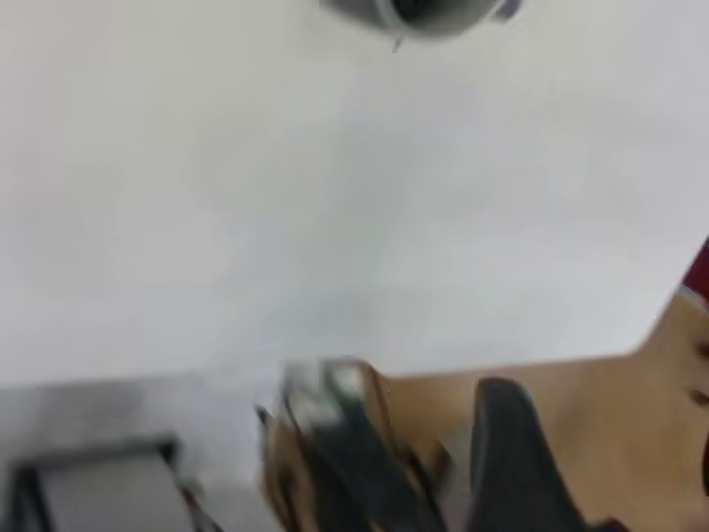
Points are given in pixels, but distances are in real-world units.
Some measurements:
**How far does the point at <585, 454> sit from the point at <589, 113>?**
94.9 inches.

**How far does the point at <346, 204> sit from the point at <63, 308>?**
7.7 inches.

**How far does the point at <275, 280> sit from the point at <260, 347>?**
2.4 inches.

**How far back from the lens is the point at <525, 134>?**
20.9 inches.

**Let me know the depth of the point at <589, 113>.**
21.8 inches.

